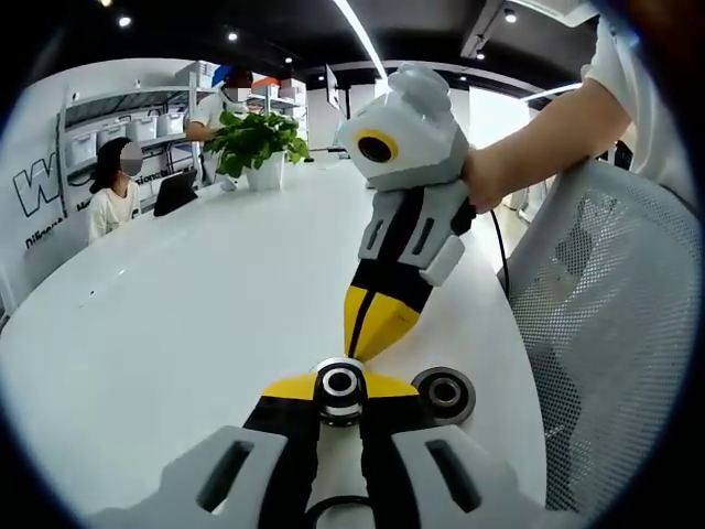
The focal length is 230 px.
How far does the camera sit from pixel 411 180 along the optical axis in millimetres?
150

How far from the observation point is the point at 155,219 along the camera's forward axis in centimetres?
58.5

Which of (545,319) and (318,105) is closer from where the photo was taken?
(545,319)

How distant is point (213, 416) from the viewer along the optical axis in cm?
11.1

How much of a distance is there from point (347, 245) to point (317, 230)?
7.4 centimetres

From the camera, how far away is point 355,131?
0.427 feet

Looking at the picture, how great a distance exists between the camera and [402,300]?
133 mm

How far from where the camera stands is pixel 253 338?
0.175 m

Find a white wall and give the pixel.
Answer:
(39, 247)

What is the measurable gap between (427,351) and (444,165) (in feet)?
0.427

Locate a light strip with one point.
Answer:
(364, 39)

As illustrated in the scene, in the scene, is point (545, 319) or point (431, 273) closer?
point (431, 273)

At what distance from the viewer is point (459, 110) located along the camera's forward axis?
13.182 ft

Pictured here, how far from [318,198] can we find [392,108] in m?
0.481

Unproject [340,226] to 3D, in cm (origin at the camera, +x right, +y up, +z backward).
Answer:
(-1.3, 7.0, -39.1)

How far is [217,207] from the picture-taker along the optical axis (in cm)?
59.0

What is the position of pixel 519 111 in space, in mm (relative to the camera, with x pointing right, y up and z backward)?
(4047, 3705, -3452)

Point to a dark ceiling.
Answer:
(266, 28)

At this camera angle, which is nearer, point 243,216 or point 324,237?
point 324,237

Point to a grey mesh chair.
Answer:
(617, 330)

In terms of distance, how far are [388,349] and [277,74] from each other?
5.237 meters
